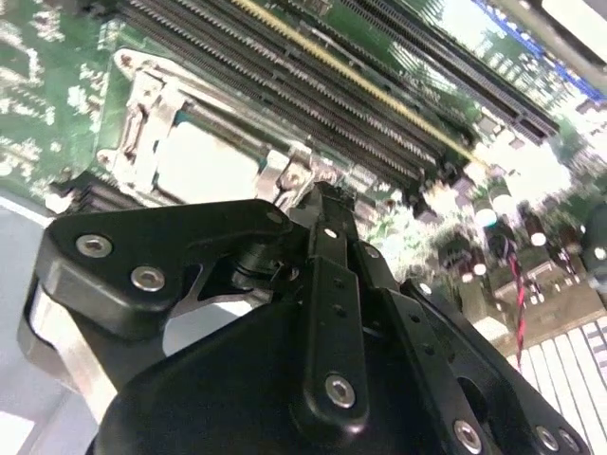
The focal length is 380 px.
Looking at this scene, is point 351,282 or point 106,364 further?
point 351,282

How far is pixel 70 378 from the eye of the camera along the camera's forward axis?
0.08 m

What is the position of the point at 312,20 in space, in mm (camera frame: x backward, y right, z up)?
(-127, 4, 70)

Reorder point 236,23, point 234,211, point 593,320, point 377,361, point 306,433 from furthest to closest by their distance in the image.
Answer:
point 593,320 → point 236,23 → point 234,211 → point 377,361 → point 306,433

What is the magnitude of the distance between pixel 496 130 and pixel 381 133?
0.141 feet

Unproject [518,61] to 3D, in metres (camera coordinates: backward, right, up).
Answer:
(-0.125, 0.073, 0.055)

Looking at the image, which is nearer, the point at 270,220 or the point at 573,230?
the point at 270,220

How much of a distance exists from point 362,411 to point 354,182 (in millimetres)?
121

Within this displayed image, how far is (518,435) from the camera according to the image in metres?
0.08

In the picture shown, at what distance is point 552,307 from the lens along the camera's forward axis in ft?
0.55

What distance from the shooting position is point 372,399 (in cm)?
7.2

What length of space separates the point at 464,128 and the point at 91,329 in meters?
0.14

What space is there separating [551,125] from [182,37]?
0.14 meters

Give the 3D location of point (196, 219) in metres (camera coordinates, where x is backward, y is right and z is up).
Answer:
(-0.092, -0.026, 0.002)

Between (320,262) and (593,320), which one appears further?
(593,320)

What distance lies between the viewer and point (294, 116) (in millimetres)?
151

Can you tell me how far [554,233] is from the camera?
0.546 ft

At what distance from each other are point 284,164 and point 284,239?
0.06 m

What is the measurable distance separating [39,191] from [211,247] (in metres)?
0.18

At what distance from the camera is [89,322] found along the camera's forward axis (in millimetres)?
67

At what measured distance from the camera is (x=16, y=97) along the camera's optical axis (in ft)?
0.56

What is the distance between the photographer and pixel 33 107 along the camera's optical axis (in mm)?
173

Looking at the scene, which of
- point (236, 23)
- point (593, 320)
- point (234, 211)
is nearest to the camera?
point (234, 211)
